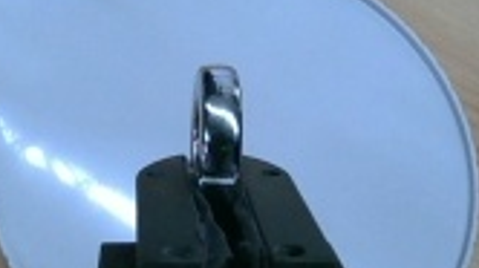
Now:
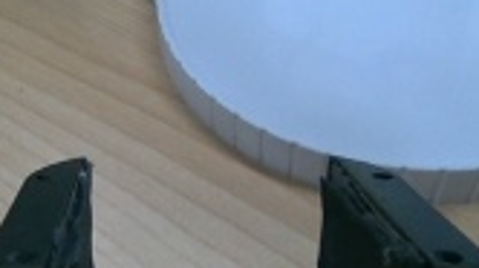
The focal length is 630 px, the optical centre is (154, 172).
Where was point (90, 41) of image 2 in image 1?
out of view
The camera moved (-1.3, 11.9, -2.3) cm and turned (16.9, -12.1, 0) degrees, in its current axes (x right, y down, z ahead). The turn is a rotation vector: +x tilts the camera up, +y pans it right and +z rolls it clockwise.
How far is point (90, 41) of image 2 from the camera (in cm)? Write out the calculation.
Same point in image 1: out of view, so can't triangulate
Estimated depth ≈ 23.8 cm
